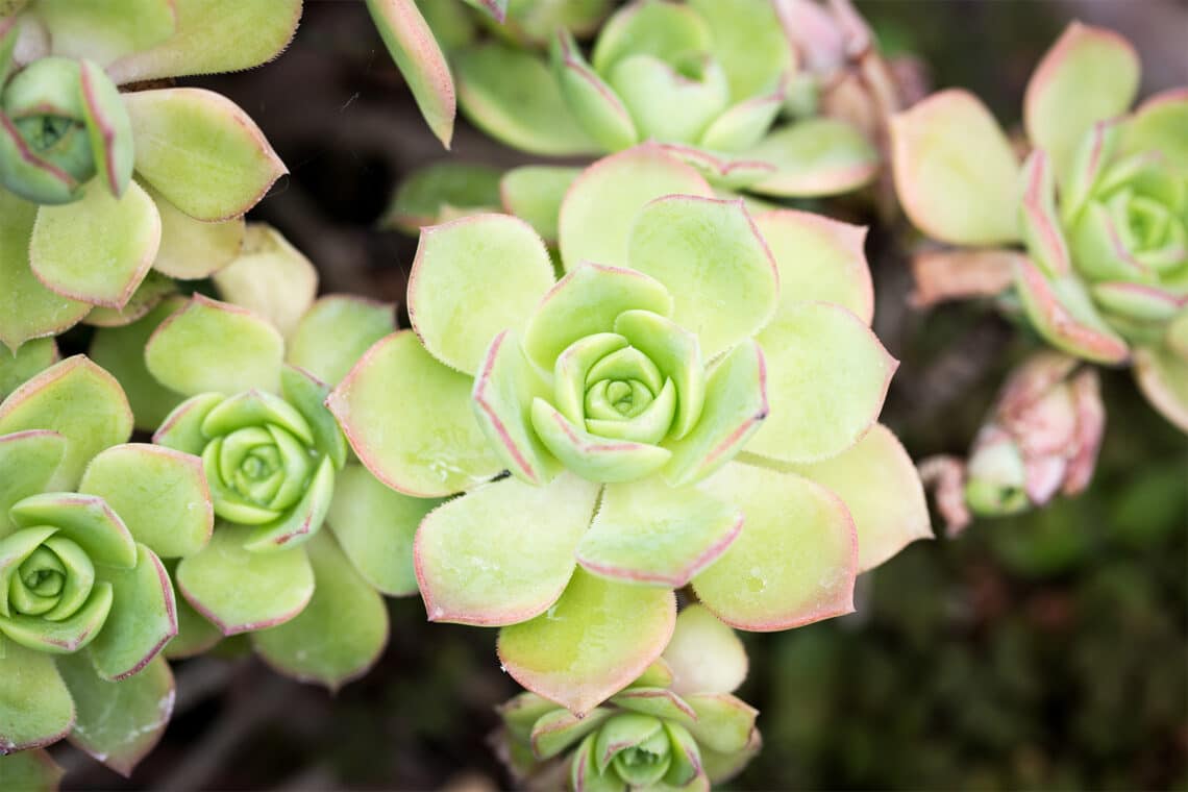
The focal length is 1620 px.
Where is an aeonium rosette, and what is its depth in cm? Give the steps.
Position in the image: (636, 420)
Endpoints: (360, 453), (883, 392)
Apparent size = √((883 - 360)² + (453 - 392)²) = 527 px
Physical size ≈ 8.4 cm
Depth = focal length · physical size / apparent size = 1620 · 8.4 / 527 = 25.8 cm
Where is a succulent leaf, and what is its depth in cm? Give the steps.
Position in the image: (584, 627)
Endpoints: (511, 674), (675, 603)
Apparent size = √((675 - 511)² + (674 - 603)²) = 179 px
Physical size ≈ 2.8 cm
Depth = focal length · physical size / apparent size = 1620 · 2.8 / 179 = 25.3 cm
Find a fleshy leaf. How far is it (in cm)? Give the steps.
Position in the image: (501, 551)
Endpoints: (423, 596), (596, 494)
Apparent size = √((596 - 423)² + (596 - 494)²) = 201 px
Physical size ≈ 3.2 cm
Depth = focal length · physical size / apparent size = 1620 · 3.2 / 201 = 25.8 cm
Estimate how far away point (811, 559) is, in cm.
25.3
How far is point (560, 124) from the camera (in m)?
0.32
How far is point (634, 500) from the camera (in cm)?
25.9
